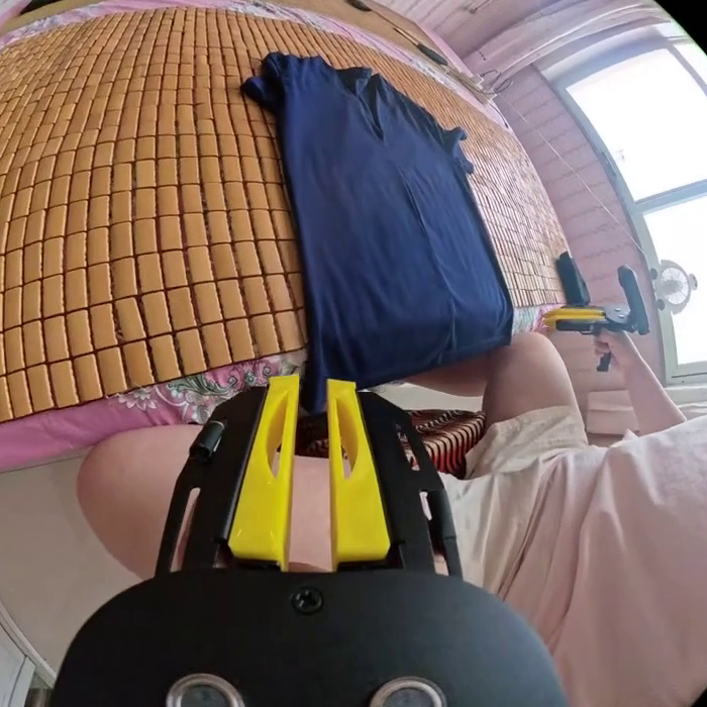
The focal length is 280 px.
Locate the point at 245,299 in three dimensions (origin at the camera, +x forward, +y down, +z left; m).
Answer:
(0.264, -0.055, 0.105)

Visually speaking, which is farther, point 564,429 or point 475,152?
point 475,152

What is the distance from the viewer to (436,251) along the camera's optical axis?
0.445m

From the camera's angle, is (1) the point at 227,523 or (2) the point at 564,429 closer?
(1) the point at 227,523

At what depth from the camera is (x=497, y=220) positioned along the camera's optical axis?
2.073 ft

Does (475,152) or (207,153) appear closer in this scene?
(207,153)

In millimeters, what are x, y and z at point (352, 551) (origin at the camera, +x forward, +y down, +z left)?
(57, 47, -1)

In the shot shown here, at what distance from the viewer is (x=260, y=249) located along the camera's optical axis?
11.02 inches

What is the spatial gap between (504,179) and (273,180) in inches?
32.89

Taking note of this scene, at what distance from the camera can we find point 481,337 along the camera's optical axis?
0.514 meters

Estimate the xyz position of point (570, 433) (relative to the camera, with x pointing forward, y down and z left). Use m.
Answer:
(0.372, 0.118, -0.353)

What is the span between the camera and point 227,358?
24.5cm

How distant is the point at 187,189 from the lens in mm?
243

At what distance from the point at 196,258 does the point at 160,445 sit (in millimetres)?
179

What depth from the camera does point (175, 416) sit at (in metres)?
0.234

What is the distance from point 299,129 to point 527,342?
603 mm

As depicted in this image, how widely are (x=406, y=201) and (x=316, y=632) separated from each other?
0.504 metres

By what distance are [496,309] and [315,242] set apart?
0.385 m

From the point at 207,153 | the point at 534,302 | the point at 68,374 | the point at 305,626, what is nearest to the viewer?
the point at 305,626

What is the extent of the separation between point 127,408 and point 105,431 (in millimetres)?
36

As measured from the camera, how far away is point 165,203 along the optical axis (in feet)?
0.748

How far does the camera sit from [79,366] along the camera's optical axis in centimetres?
16.8

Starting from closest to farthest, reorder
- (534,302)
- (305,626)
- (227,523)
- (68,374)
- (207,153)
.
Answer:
(305,626), (227,523), (68,374), (207,153), (534,302)
